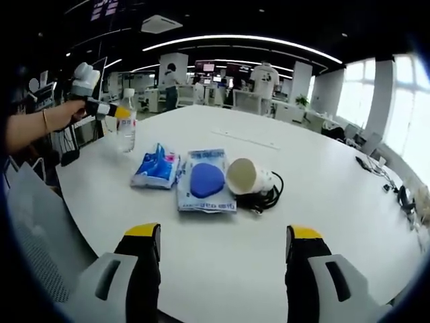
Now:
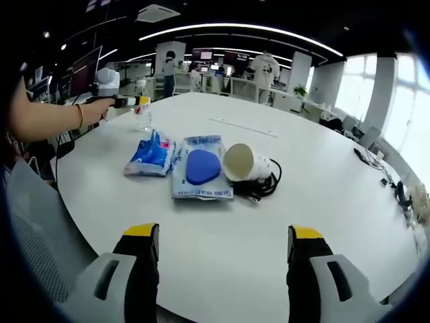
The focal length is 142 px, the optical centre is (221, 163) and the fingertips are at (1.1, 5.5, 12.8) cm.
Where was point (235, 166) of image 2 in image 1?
[238, 179]
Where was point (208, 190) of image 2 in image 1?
[212, 203]
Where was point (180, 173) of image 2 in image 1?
[184, 186]
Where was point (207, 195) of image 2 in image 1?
[211, 208]
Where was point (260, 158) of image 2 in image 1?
[263, 171]
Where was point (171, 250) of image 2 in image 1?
[175, 261]
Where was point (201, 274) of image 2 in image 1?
[204, 284]
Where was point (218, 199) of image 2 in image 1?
[222, 212]
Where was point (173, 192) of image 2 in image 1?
[178, 205]
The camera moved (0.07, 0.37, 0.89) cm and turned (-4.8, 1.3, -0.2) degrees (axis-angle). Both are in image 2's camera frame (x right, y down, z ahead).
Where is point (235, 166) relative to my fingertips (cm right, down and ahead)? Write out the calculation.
Same point in image 1: (238, 179)
Lens distortion: small
Without the rotation = (238, 179) rotated by (4.8, -1.3, 0.2) degrees = (235, 167)
Shift in y = 167 − 166 = 1 px, too small to triangulate
Estimated depth ≈ 25.6 cm
Right of the camera = (x − centre x) × depth / focal length = (235 − 221) × 25.6 / 142 = 2.5 cm
Down from the camera = (y − centre y) × depth / focal length = (166 − 163) × 25.6 / 142 = 0.5 cm
Offset = (right, down, depth) − fingertips = (2.5, 0.5, 25.6) − (1.1, 5.5, 12.8) = (1.4, -5.0, 12.8) cm
Between the fingers? no
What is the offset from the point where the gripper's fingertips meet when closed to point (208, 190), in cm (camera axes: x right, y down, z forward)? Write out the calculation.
Same point in image 1: (212, 203)
Lens distortion: small
Without the rotation = (212, 203) rotated by (4.8, -1.3, 0.2) degrees = (209, 190)
Shift in x = 209 − 208 = 1 px, too small to triangulate
Estimated depth ≈ 24.7 cm
Right of the camera = (x − centre x) × depth / focal length = (208 − 221) × 24.7 / 142 = -2.3 cm
Down from the camera = (y − centre y) × depth / focal length = (190 − 163) × 24.7 / 142 = 4.7 cm
Offset = (right, down, depth) − fingertips = (-2.3, 4.7, 24.7) − (1.1, 5.5, 12.8) = (-3.4, -0.8, 11.9) cm
Between the fingers? no
